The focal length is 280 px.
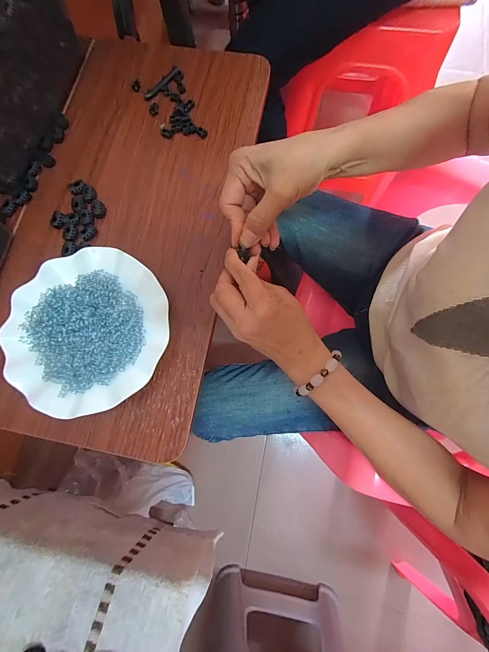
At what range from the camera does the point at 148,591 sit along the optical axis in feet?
0.97

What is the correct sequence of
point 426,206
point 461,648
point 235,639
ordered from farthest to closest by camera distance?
point 461,648
point 235,639
point 426,206

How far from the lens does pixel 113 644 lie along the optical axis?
0.934ft

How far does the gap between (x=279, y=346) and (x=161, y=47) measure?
0.49 meters

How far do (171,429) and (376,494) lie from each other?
0.24m

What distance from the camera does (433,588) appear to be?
1.884ft

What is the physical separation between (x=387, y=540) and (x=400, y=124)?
0.95 meters

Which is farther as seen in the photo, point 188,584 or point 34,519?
point 34,519

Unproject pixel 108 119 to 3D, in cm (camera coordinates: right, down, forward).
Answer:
(-19.7, -30.1, 40.2)

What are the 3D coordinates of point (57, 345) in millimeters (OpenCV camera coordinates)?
(-198, 20, 298)

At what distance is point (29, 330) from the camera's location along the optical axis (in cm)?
31.5

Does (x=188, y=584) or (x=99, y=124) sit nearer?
(x=188, y=584)

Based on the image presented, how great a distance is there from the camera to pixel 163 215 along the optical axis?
0.36 metres

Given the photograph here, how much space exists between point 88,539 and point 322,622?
56.7cm

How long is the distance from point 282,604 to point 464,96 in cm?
91.9

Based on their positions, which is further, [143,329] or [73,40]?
[73,40]

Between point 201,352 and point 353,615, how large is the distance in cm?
77.6

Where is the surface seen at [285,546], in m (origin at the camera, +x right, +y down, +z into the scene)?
(0.105, 0.564, 0.720)

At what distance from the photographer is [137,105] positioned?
39.9cm

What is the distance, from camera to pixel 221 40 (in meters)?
1.05

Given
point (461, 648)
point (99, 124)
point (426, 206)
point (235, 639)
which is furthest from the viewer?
point (461, 648)

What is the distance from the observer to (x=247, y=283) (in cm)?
25.3

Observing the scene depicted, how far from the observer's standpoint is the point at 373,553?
0.73 m
